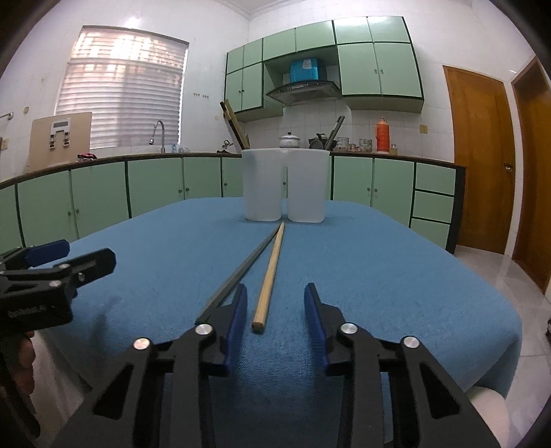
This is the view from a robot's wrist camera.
Measured from the camera, the point at (x=303, y=286) is 155 millimeters away.
Relative to the camera, the point at (x=370, y=126) sits at a depth of 1903 millimeters.
The point at (x=164, y=258) and the point at (x=413, y=151) differ in depth, and the closer of them is the point at (x=164, y=258).
The estimated distance from the point at (x=303, y=286) to the point at (x=164, y=258) is 145 millimeters.
A straight line from the point at (x=181, y=270) to the point at (x=353, y=339) would be 157 millimeters long.
Ranking the point at (x=353, y=339) and the point at (x=181, y=270) by depth, the farther comes out as the point at (x=181, y=270).
A straight line from the point at (x=354, y=207) to the point at (x=413, y=151) would be 1908 millimeters long.
